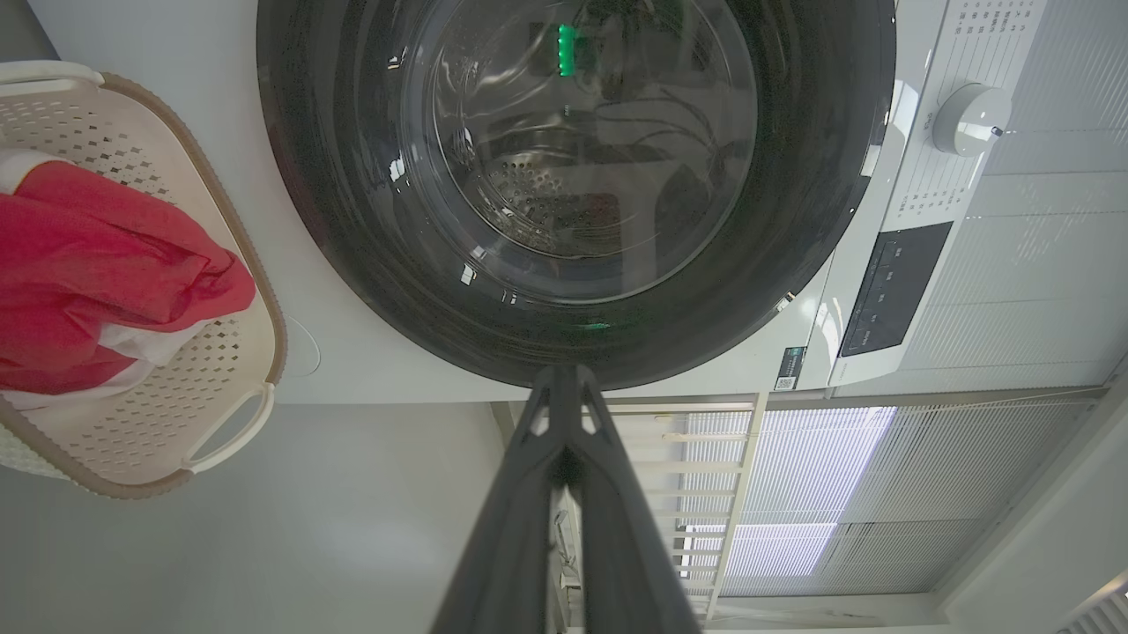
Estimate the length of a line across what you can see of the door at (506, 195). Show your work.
Actual size ≈ 48.2 cm
Edges: (290, 195), (857, 195)
Size in pixels = 857 − 290 = 567 px
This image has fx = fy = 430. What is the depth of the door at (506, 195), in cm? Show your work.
Distance from the camera = focal length × actual size / size in pixels = 430 × 48.2 / 567 = 36.6 cm
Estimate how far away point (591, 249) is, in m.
0.45
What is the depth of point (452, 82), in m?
0.39
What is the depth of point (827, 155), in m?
0.33
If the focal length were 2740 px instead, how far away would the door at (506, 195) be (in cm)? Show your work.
Distance from the camera = focal length × actual size / size in pixels = 2740 × 48.2 / 567 = 232.9 cm
